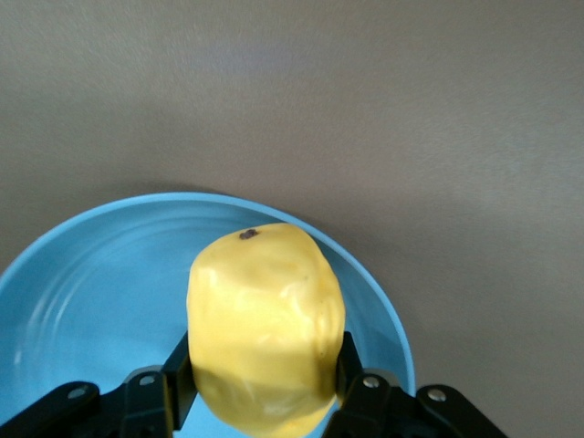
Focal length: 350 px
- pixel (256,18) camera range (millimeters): 149
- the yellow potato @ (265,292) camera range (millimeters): 118
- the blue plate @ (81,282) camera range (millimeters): 162
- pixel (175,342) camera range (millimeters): 174
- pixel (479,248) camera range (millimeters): 173
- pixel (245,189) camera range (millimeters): 164
